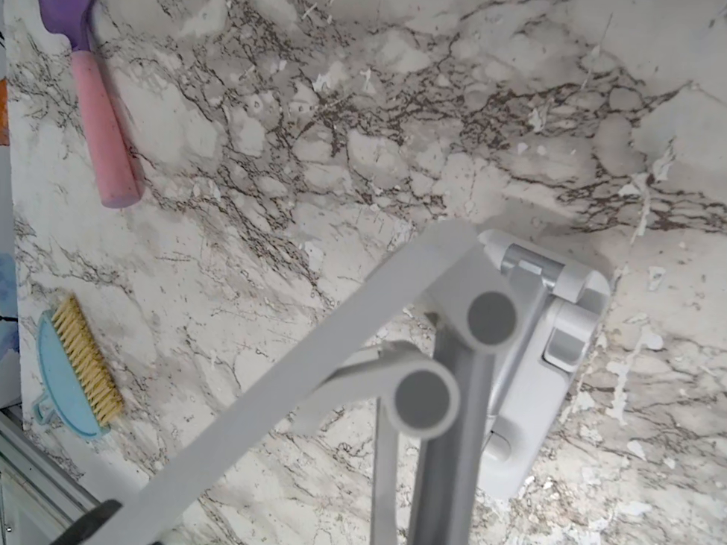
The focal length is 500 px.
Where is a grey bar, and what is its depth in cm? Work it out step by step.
Pixel: (444, 496)
Opposite edges: (416, 475), (476, 484)
Span in pixels = √((476 - 416)² + (484 - 475)²) = 61 px
True span ≈ 1.1 cm
Depth = focal length · true span / span in pixels = 500 · 1.1 / 61 = 9.0 cm
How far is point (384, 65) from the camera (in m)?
0.254
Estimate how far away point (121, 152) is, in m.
0.361
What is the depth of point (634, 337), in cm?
22.0
